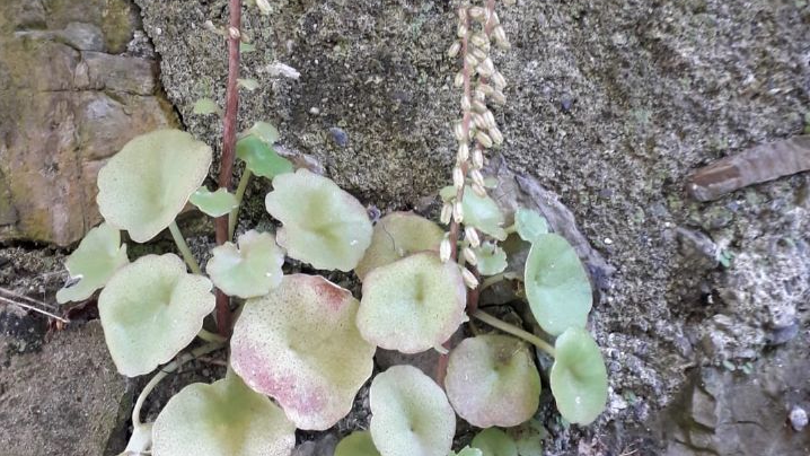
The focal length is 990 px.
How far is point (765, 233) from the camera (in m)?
0.405
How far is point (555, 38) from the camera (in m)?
0.425
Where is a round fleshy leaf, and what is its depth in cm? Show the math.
Location: (304, 349)
Edges: (274, 290), (336, 421)
Size in pixels = sqrt((336 - 274)^2 + (421 - 290)^2) = 145 px
True size ≈ 5.4 cm
Depth = focal length * true size / size in pixels = 990 * 5.4 / 145 = 36.9 cm
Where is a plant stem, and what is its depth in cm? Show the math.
Location: (517, 332)
Edges: (476, 312), (555, 351)
Size in pixels = sqrt((555 - 476)^2 + (351 - 312)^2) = 88 px
True size ≈ 3.5 cm
Depth = focal length * true size / size in pixels = 990 * 3.5 / 88 = 39.4 cm
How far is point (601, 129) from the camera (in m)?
0.424
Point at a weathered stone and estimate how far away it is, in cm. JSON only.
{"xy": [25, 391], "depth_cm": 41.3}
